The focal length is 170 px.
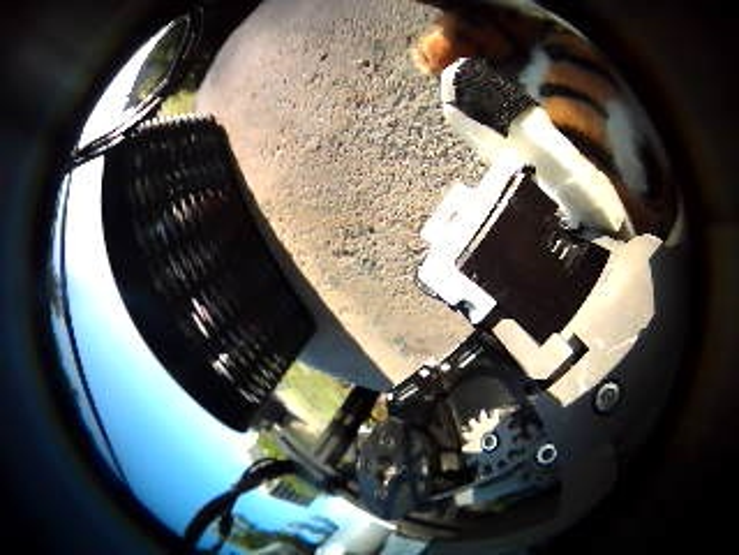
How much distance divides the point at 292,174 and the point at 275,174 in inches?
0.78

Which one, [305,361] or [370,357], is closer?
[370,357]

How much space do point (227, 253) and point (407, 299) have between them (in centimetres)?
15.5

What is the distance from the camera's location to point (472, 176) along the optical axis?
0.062 metres

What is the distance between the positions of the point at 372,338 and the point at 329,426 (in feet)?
0.965

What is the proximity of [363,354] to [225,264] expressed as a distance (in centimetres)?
16.9

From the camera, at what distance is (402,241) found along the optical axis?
0.095 meters

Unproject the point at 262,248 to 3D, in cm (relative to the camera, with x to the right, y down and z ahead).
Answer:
(-10.6, -2.5, 15.8)

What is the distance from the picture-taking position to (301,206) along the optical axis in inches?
4.57

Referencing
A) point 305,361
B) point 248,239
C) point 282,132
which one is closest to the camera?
point 282,132

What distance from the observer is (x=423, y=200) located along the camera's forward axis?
78 millimetres

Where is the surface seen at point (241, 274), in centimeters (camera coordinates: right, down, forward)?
(-11.5, 0.0, 13.7)

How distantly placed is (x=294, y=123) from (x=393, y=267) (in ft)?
0.373

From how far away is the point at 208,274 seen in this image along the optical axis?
0.112 m

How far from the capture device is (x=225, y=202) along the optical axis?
0.420 feet

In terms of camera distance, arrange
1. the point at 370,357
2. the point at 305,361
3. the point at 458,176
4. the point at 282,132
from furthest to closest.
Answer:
the point at 305,361 > the point at 370,357 > the point at 282,132 > the point at 458,176

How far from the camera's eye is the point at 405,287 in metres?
0.111

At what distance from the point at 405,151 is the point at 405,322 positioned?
11.0 cm

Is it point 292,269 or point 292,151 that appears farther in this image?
point 292,269

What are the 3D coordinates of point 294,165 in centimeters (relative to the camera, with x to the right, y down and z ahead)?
(-5.0, -7.3, 10.0)

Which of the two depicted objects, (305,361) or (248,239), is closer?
(248,239)

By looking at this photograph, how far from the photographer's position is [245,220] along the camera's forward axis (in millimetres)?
145

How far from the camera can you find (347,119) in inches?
2.80
